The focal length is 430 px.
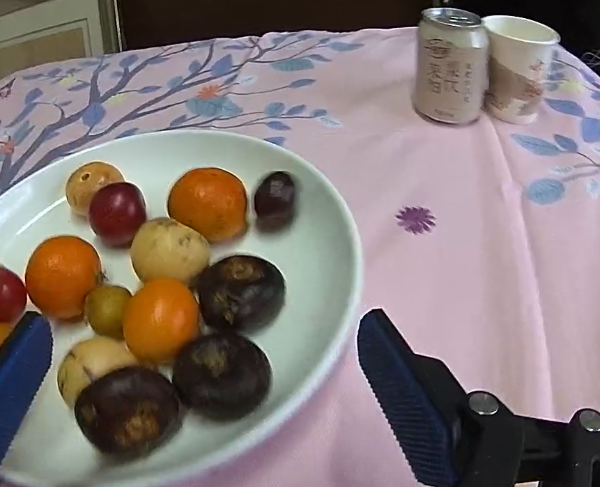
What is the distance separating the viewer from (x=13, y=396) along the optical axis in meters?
0.08

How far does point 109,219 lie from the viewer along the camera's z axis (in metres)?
0.23

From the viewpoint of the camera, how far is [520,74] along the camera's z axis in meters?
0.32

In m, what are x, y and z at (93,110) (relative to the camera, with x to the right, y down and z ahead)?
(-0.219, -0.143, 0.408)

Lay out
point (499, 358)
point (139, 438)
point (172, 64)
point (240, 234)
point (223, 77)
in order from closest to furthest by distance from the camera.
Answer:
point (139, 438) → point (499, 358) → point (240, 234) → point (223, 77) → point (172, 64)

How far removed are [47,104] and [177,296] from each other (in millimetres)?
378

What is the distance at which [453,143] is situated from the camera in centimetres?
33.4

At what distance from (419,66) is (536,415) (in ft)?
0.93

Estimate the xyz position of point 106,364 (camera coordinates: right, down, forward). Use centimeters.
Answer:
(-7.8, 5.2, 16.1)

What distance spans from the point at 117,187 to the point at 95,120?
20.3 cm

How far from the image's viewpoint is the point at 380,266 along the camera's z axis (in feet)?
0.81

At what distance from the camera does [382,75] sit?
41.8 centimetres

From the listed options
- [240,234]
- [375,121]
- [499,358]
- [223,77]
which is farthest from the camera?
[223,77]

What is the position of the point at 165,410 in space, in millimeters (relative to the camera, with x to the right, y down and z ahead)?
(-49, 66, 152)

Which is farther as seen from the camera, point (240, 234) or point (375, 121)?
point (375, 121)

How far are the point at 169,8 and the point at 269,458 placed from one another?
110.1cm

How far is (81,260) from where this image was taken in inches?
7.89

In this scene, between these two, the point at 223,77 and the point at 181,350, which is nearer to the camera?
the point at 181,350

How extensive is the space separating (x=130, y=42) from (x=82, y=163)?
0.91m

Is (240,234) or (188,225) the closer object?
(188,225)

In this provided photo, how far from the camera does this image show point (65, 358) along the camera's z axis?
6.37 inches

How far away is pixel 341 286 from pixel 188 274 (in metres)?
0.08

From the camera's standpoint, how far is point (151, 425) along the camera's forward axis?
0.485 ft
